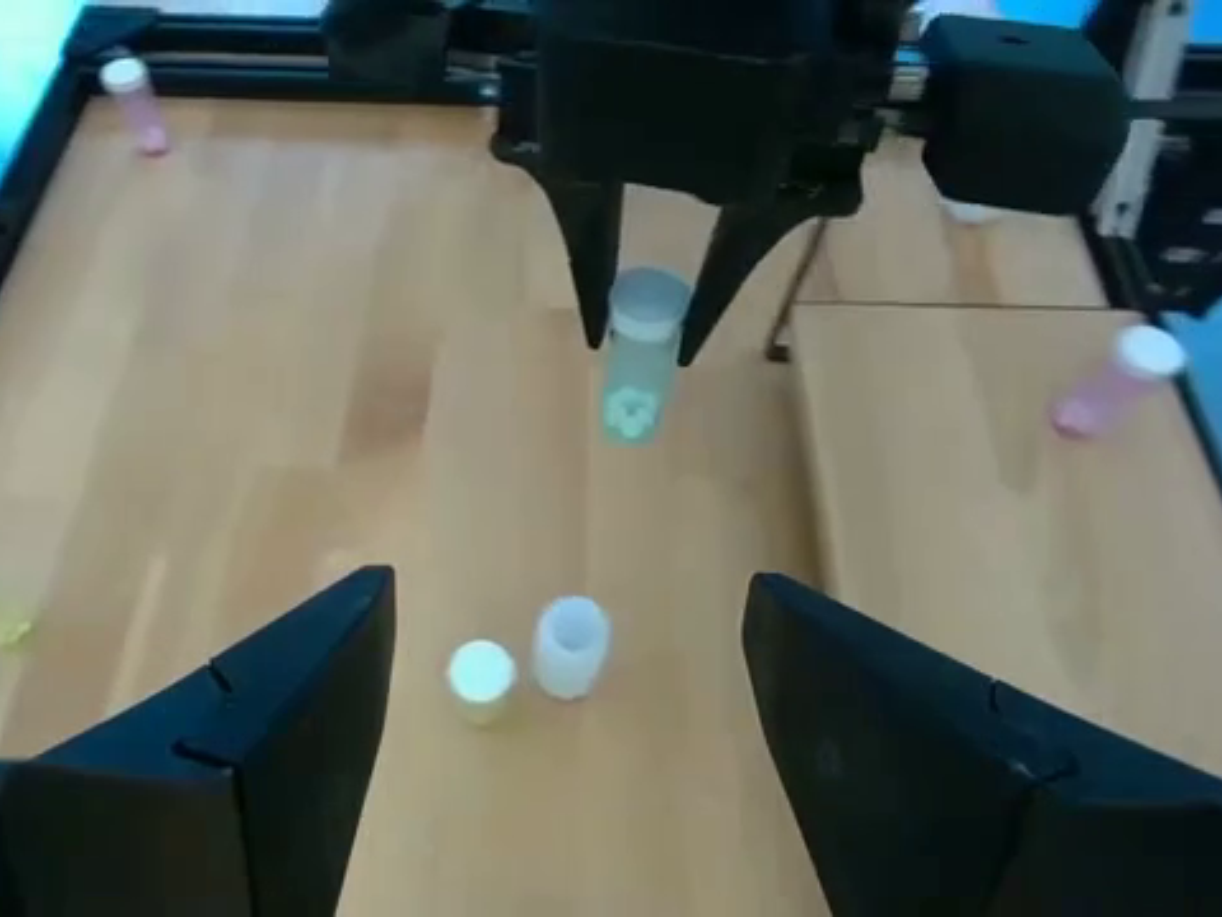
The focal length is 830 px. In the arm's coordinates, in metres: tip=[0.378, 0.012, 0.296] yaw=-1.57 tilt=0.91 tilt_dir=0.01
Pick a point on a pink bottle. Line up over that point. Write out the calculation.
Pink bottle: at (1149, 357)
Spot straight below the gripper: (525, 874)
Offset right in the image ~ 0.284 m
Offset up in the image ~ 0.200 m
Image right, in the arm's axes = (cos(yaw), sin(yaw)) = (cos(-1.57), sin(-1.57)) = (0.001, -1.000)
Image up, in the arm's axes = (-sin(yaw), cos(yaw)) = (1.000, 0.001)
Move = offset right * image right + offset up * image up = 0.284 * (0.001, -1.000) + 0.200 * (1.000, 0.001) = (0.200, -0.284) m
Goal = tip + move = (0.378, 0.012) + (0.200, -0.284) = (0.578, -0.272) m
Length of the move = sqrt(0.200**2 + (-0.284)**2) = 0.347 m
Lined up to begin with (within 0.02 m)? 0.347 >= 0.02, so no
